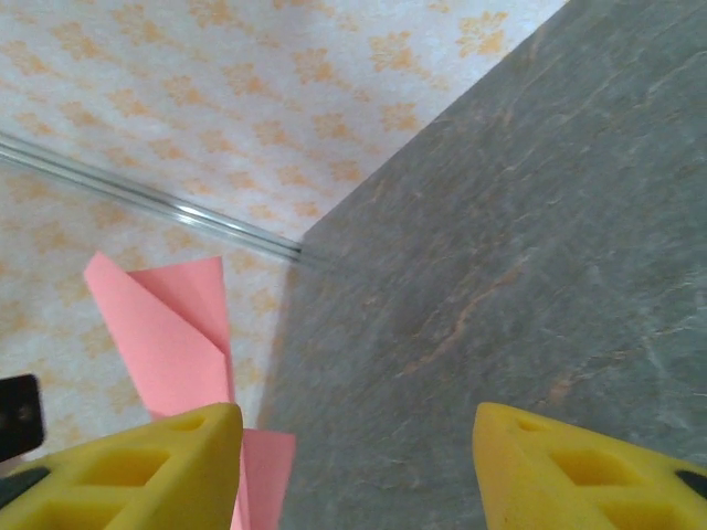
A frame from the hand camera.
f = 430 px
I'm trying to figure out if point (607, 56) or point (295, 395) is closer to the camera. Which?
point (607, 56)
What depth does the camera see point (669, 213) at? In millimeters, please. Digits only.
251
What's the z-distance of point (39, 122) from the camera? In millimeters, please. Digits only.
650
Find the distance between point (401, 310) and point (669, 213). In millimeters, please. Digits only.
268
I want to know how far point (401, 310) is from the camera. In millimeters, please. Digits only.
467
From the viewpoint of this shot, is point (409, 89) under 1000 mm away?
Yes.
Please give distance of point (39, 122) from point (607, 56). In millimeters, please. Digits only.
751
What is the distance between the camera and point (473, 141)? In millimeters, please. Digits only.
450
